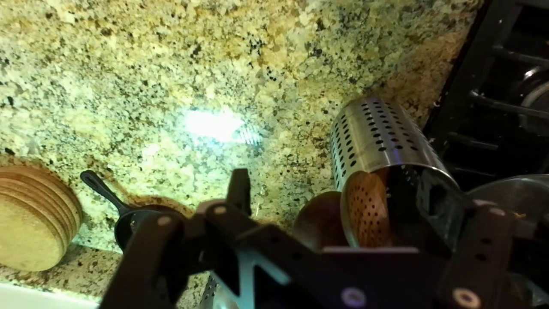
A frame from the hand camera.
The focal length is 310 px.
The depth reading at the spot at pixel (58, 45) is 44.9 centimetres.
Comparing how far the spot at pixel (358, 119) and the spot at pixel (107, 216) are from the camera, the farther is the spot at pixel (107, 216).
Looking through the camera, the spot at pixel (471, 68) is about 39.2 centimetres away.
